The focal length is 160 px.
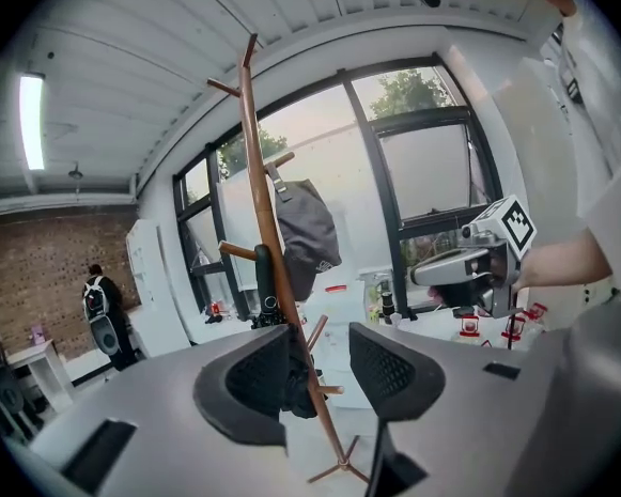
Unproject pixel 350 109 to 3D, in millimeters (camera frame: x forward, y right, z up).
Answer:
(1085, 319, 1182)

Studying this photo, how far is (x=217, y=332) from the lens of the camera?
1.686 metres

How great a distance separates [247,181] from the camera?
1.557 metres

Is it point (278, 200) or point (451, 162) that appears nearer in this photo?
point (278, 200)

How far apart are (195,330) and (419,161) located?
10.682ft

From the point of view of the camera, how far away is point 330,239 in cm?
29.8

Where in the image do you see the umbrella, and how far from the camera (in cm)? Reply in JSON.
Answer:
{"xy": [264, 285], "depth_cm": 25.8}

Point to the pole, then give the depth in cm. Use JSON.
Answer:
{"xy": [278, 264], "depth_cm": 28.9}

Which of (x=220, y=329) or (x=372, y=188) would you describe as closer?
(x=372, y=188)

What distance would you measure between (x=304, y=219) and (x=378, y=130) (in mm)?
1234

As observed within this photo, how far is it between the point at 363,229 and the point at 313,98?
4.315 ft

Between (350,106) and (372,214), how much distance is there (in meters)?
0.968

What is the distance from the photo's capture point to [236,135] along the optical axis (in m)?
1.519

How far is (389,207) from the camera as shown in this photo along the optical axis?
1.066 m

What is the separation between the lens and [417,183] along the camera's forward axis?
42.03 inches

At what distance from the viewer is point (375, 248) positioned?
1.225 m

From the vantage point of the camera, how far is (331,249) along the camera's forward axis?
0.977ft

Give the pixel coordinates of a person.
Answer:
(95,299)

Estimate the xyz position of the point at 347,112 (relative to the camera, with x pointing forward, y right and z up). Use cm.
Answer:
(109.7, 30.1, 115.2)

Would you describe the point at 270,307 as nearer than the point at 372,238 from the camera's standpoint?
Yes
